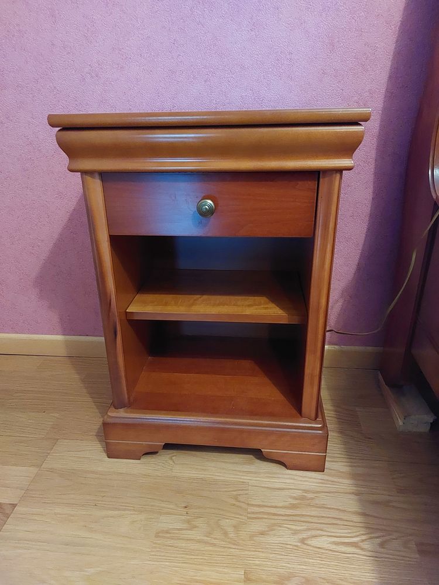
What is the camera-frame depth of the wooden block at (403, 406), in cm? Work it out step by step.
Edge pixels: (379, 373), (417, 432)
True span across the line of sight ≈ 18.3 cm
Span in the image = √((417 − 379)² + (432 − 373)²) = 70 px
Focal length ≈ 410 px
Depth = focal length × true span / span in the image = 410 × 18.3 / 70 = 107.2 cm
